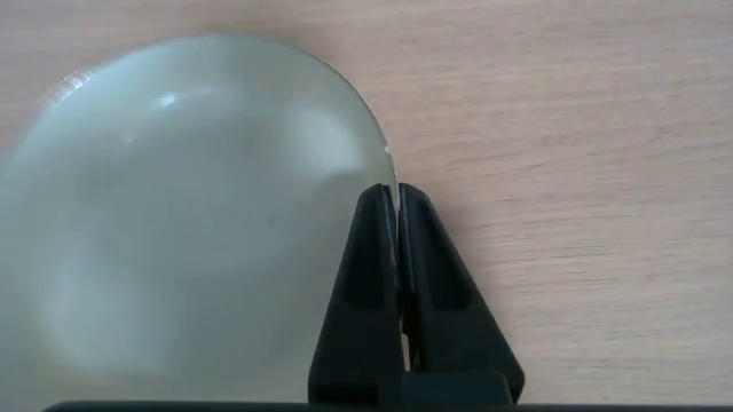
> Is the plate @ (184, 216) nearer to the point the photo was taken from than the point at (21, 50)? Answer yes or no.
yes
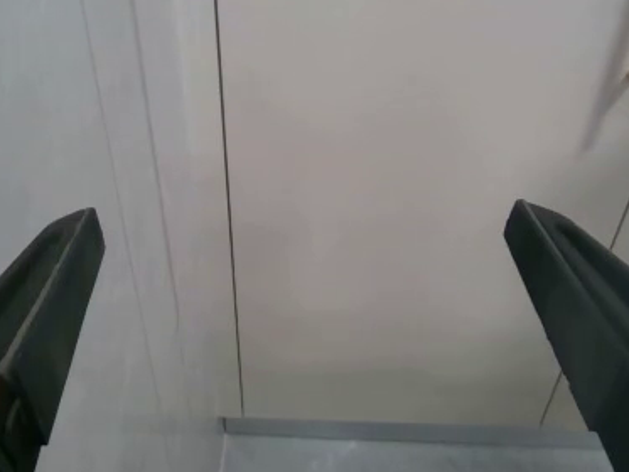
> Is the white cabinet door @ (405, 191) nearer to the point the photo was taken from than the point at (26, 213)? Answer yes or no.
no
